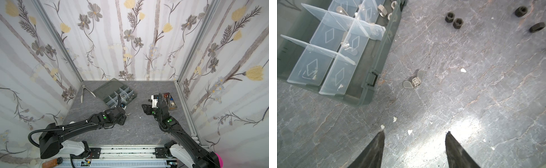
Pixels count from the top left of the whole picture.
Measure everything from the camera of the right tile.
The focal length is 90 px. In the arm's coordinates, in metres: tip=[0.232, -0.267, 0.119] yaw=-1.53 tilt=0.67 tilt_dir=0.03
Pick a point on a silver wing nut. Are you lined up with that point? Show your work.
Silver wing nut: at (414, 81)
Spot straight below the gripper: (413, 119)
Error right in the picture ≈ 0.001 m
Error up in the picture ≈ 0.077 m
Picture right, in the arm's axes = (cos(yaw), sin(yaw)) = (cos(-1.53), sin(-1.53)) = (0.041, -0.999)
Picture up, in the arm's axes = (-sin(yaw), cos(yaw)) = (0.999, 0.041)
Move = error right · picture right + error up · picture up = 0.001 · (0.041, -0.999) + 0.077 · (0.999, 0.041) = (0.077, 0.002) m
Target = tip + move = (0.232, -0.267) + (0.077, 0.002) = (0.309, -0.265) m
Length of the move = √(0.077² + 0.002²) = 0.077 m
Lined up (within 0.02 m)? 0.077 ≥ 0.02, so no
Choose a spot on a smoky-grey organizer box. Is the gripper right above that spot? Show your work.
Smoky-grey organizer box: at (378, 58)
Spot straight below the gripper: (413, 119)
Error right in the picture ≈ -0.067 m
Error up in the picture ≈ 0.113 m
Picture right, in the arm's axes = (cos(yaw), sin(yaw)) = (cos(-1.53), sin(-1.53)) = (0.041, -0.999)
Picture up, in the arm's axes = (-sin(yaw), cos(yaw)) = (0.999, 0.041)
Move = error right · picture right + error up · picture up = -0.067 · (0.041, -0.999) + 0.113 · (0.999, 0.041) = (0.110, 0.072) m
Target = tip + move = (0.232, -0.267) + (0.110, 0.072) = (0.342, -0.195) m
Length of the move = √(0.110² + 0.072²) = 0.131 m
Lined up (within 0.02 m)? 0.131 ≥ 0.02, so no
